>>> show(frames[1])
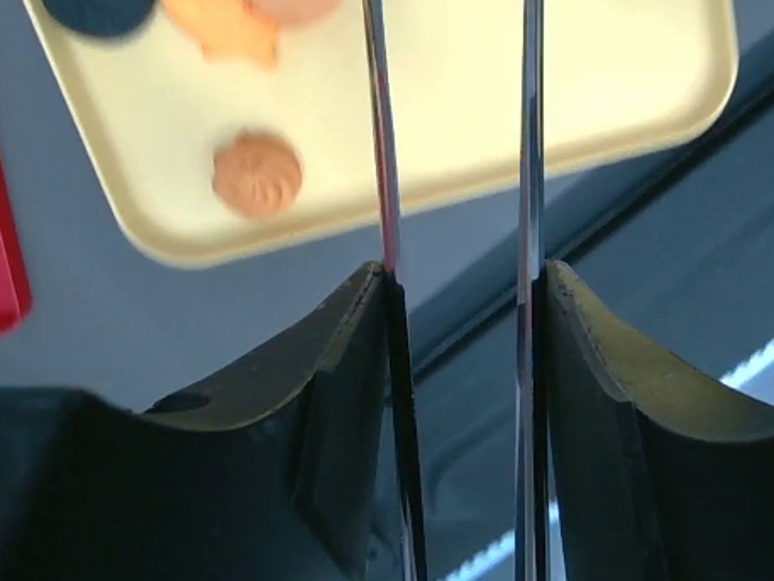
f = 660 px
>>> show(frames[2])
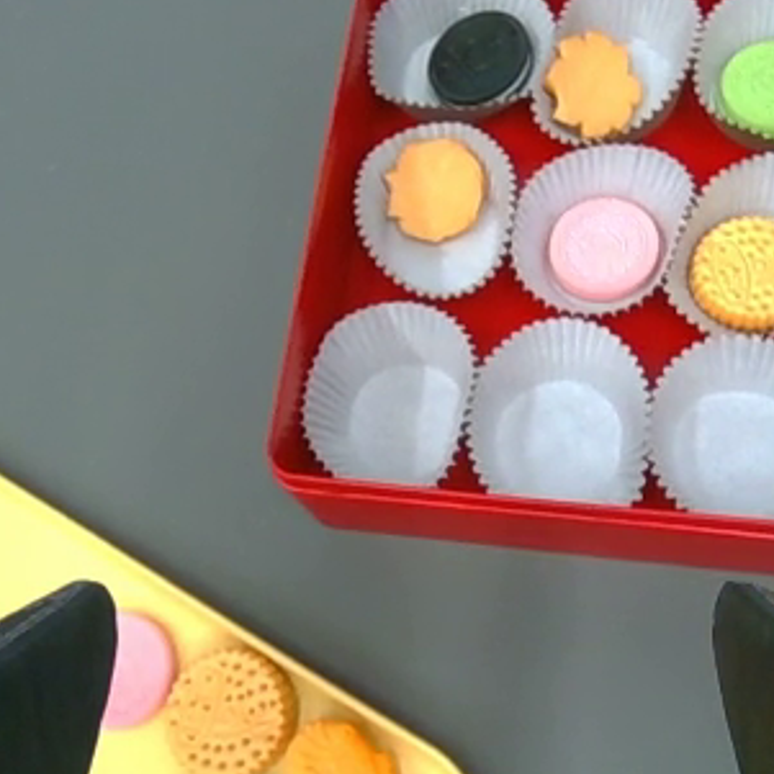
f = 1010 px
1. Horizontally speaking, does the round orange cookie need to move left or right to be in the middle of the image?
right
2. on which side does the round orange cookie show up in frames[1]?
left
